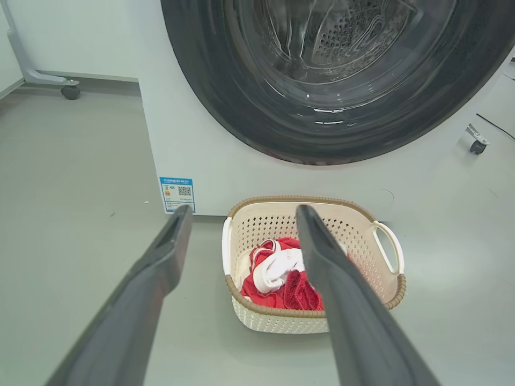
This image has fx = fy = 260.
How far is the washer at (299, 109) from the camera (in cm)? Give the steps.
Real size ≈ 58.8 cm
Endpoints: (144, 109), (478, 109)
Apparent size = 478 - 144 = 334 px
Depth = focal length × real size / apparent size = 260 × 58.8 / 334 = 45.8 cm
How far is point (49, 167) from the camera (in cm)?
73.1
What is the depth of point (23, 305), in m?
0.461
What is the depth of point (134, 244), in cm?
58.1
